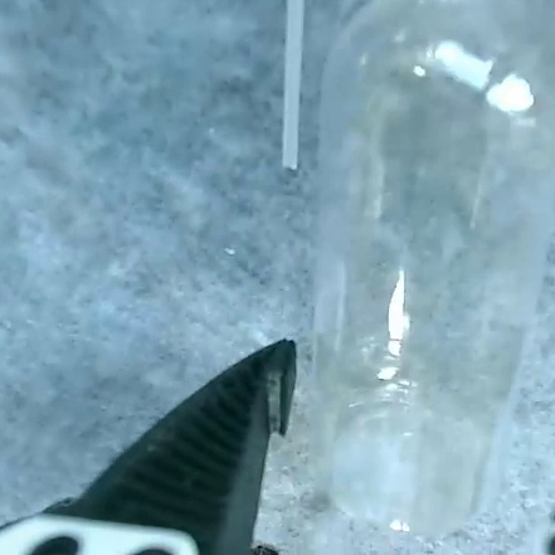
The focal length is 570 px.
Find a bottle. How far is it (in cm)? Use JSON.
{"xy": [442, 140], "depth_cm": 12.3}
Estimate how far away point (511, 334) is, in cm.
14.1
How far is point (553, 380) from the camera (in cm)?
14.6
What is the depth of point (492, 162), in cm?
12.5
